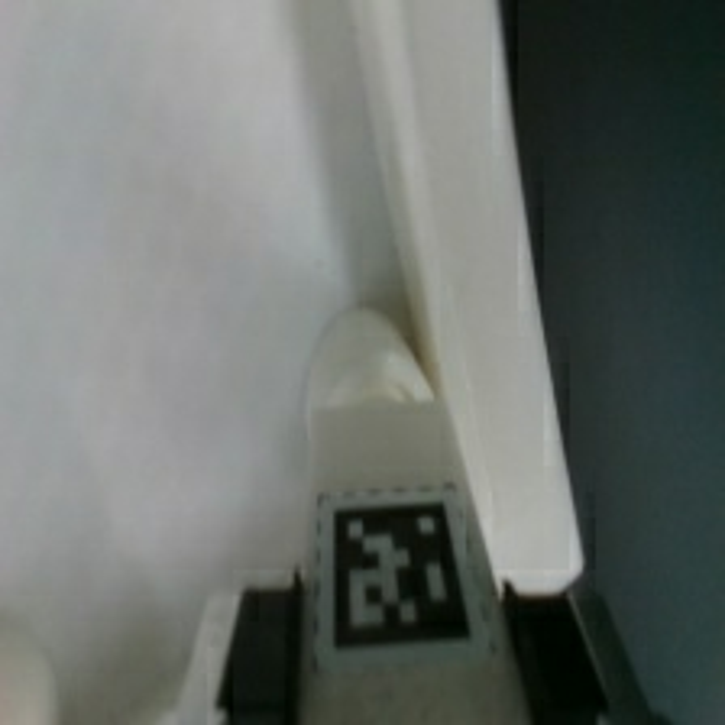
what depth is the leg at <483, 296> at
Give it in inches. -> 4.9 inches
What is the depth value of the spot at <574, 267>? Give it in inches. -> 6.3 inches
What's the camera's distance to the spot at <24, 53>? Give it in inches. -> 4.8 inches
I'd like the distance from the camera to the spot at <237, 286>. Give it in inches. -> 5.5 inches
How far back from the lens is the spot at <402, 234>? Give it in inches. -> 5.8 inches
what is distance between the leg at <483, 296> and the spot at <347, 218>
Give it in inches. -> 1.6 inches
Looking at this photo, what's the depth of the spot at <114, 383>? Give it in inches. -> 5.4 inches
